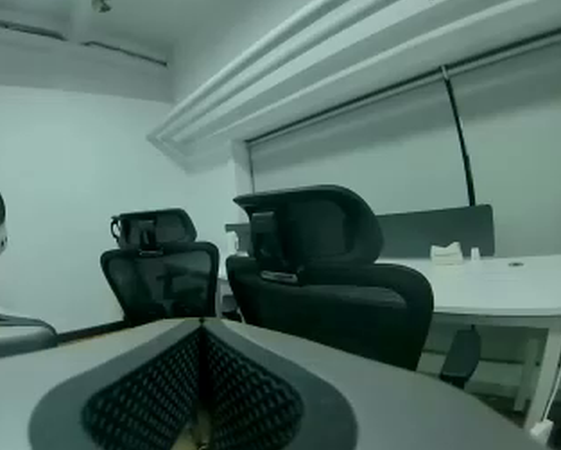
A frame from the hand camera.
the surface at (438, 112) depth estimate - 1.460m
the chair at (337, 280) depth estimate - 0.496m
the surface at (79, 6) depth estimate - 1.416m
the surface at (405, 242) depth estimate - 1.425m
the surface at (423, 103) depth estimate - 1.498m
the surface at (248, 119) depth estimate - 2.168m
